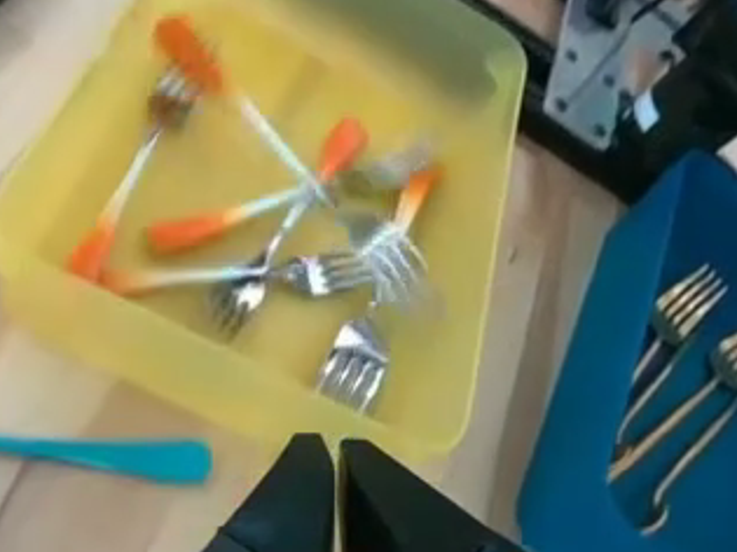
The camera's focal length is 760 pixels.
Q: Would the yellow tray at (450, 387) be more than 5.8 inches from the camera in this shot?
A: Yes.
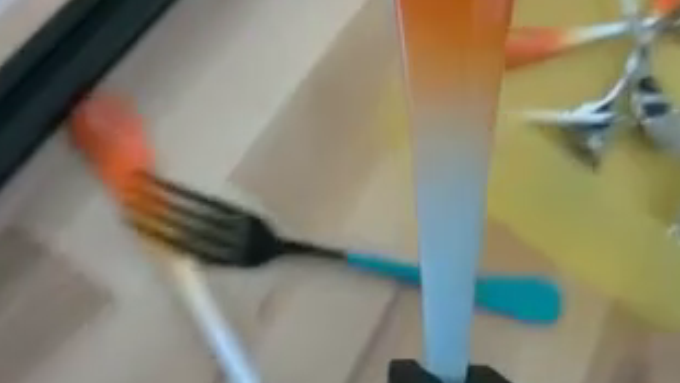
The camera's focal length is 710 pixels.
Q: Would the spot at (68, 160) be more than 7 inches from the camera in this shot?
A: Yes.
